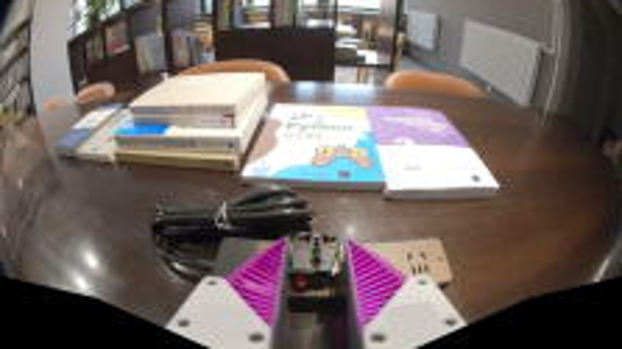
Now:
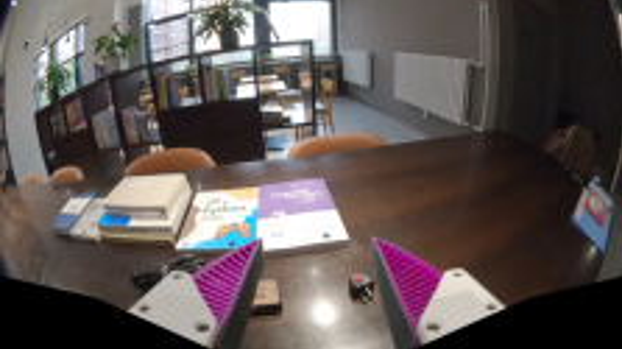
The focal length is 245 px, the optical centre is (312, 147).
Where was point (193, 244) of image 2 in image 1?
[275, 170]
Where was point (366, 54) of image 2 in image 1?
[434, 18]
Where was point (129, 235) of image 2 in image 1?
[163, 152]
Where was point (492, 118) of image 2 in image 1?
[555, 108]
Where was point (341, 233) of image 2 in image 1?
[489, 178]
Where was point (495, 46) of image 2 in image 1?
[565, 38]
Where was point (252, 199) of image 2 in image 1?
[359, 120]
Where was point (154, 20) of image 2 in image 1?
out of view
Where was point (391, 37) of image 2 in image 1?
[463, 5]
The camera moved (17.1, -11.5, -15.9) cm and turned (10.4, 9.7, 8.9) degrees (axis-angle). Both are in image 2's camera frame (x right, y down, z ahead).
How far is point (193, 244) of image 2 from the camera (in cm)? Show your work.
In image 1: (275, 170)
Lens distortion: too large to triangulate
Depth ≈ 47.0 cm
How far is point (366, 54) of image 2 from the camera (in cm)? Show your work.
In image 1: (434, 18)
Lens distortion: too large to triangulate
Depth ≈ 424.2 cm
